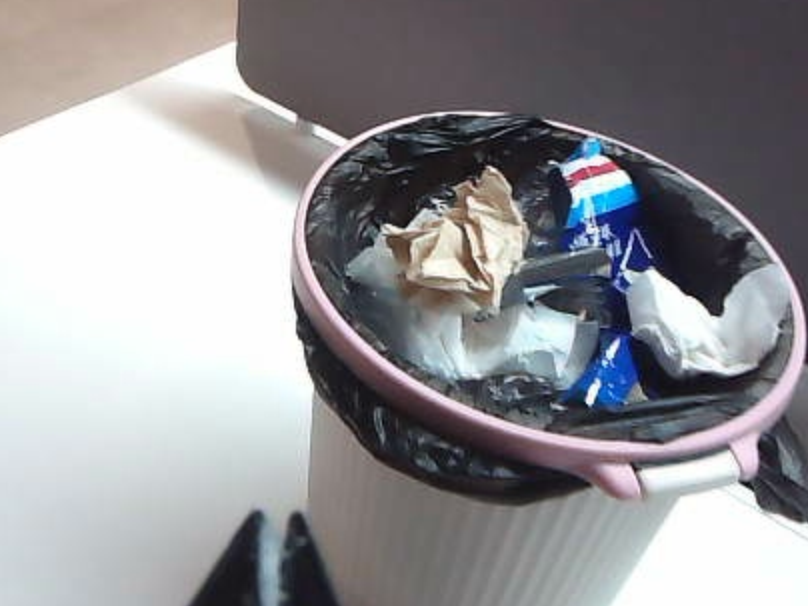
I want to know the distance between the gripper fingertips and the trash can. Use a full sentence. The trash can lies roughly 0.332 m from the fingertips.
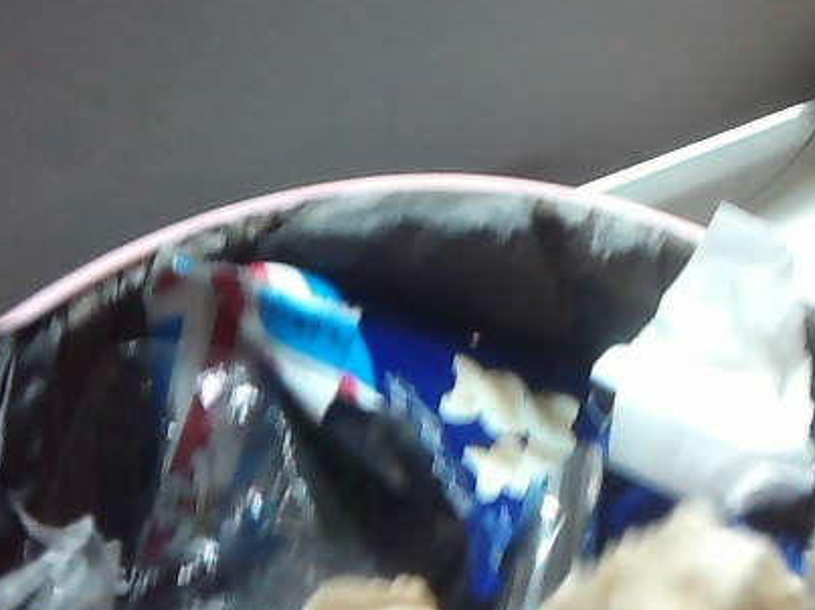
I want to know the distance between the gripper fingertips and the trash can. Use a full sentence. The trash can lies roughly 0.171 m from the fingertips.
